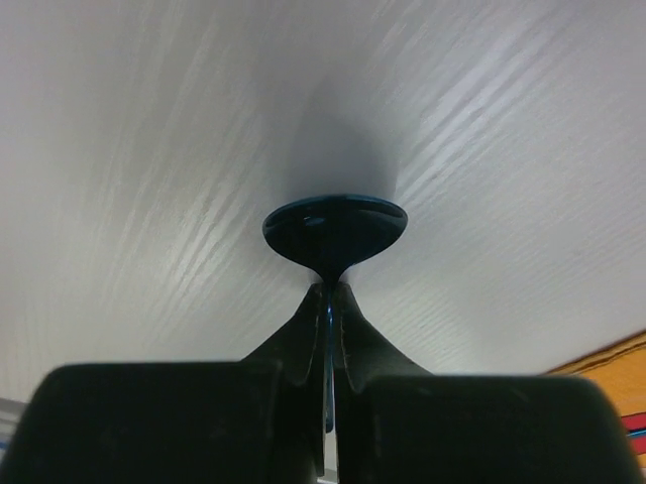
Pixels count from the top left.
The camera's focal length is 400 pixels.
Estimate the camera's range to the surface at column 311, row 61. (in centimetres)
9.1 cm.
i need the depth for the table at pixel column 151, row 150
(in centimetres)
11.0 cm.
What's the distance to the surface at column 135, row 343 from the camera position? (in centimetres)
18.8 cm.
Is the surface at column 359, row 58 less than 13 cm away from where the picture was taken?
Yes.
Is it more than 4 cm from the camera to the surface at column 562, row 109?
Yes.
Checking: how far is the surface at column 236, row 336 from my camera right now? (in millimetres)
180 mm.
